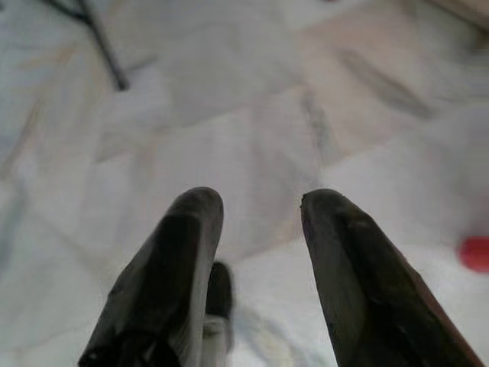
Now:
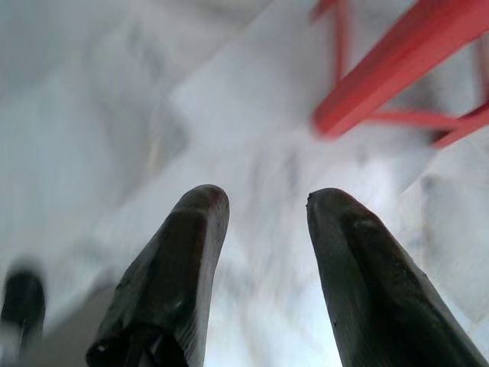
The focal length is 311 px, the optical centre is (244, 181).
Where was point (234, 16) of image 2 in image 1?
[406, 102]
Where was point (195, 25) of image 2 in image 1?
[365, 102]
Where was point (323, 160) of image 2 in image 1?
[459, 291]
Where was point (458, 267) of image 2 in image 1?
out of view
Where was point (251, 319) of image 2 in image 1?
out of view
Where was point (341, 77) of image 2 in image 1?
out of view
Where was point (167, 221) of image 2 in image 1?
on the gripper
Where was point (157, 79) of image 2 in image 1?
[314, 149]
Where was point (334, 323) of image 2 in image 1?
on the gripper
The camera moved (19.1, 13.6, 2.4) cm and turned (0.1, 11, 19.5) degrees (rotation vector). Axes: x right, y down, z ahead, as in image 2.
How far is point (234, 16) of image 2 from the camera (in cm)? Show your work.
Same point in image 1: (406, 102)
Lens distortion: small
Without the rotation = (406, 102) rotated by (-0.1, -11, -19.5) degrees = (305, 71)
Parallax in x = 305 - 234 = 71 px
Pixels from centre = 305 - 244 = 61 px
Depth = (focal length · move right - pixels from centre · move ahead) / parallax = (311 · 19.1 - 61 · 2.4) / 71 = (5940.1 - 146.4) / 71 = 5793.7 / 71 = 81.6 cm
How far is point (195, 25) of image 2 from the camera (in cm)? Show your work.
Same point in image 1: (365, 102)
Lens distortion: small
Without the rotation = (365, 102) rotated by (-0.1, -11, -19.5) degrees = (270, 82)
Parallax in x = 270 - 195 = 75 px
Pixels from centre = 270 - 244 = 26 px
Depth = (focal length · move right - pixels from centre · move ahead) / parallax = (311 · 19.1 - 26 · 2.4) / 75 = (5940.1 - 62.4) / 75 = 5877.7 / 75 = 78.4 cm
